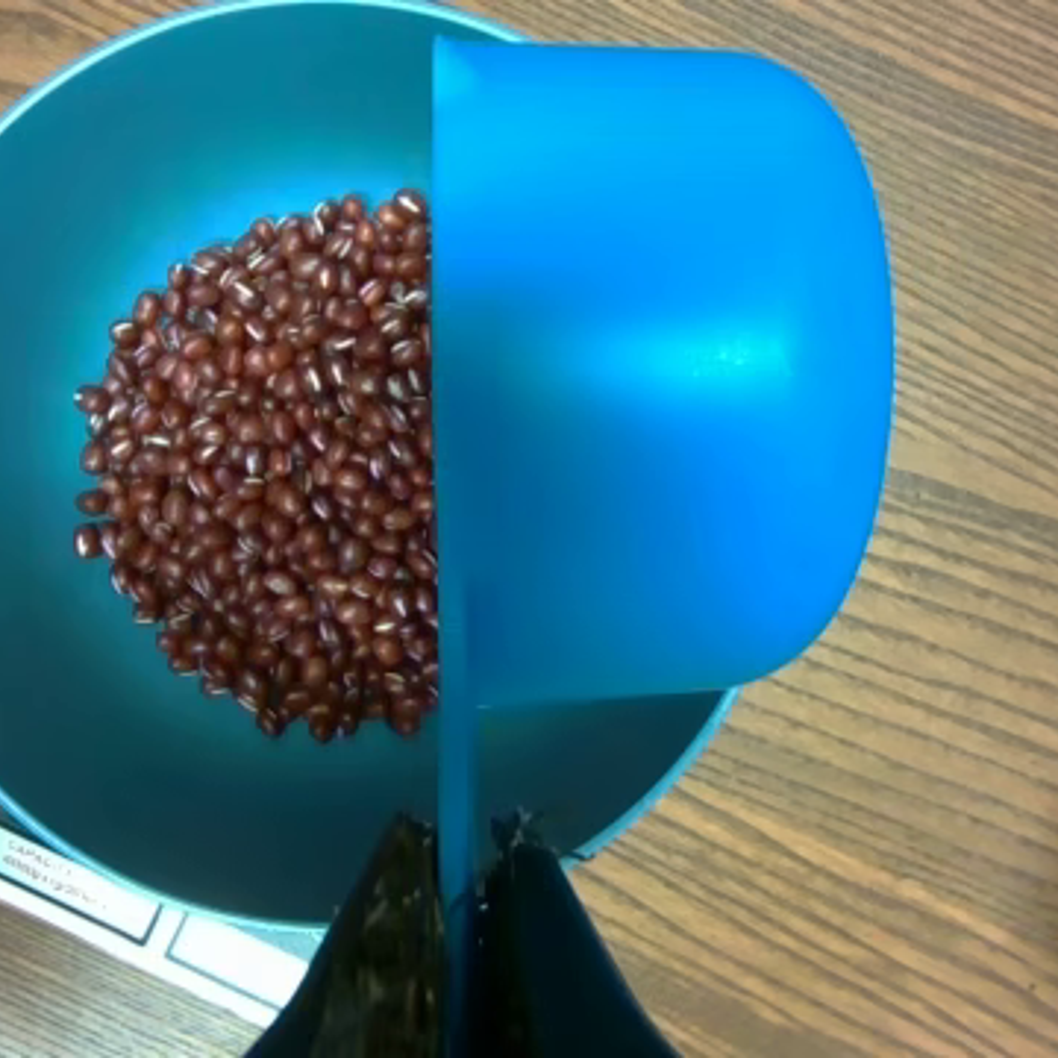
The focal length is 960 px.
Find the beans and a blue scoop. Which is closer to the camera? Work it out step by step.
Beans: pixel (277, 442), depth ≈ 21.1 cm
Blue scoop: pixel (659, 386), depth ≈ 9.4 cm
Depths: 9.4 < 21.1
Closer to the camera: blue scoop
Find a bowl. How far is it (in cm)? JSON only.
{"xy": [1, 592], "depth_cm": 19.2}
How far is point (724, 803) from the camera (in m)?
0.276
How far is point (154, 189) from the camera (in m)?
0.199
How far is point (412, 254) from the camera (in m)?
0.215
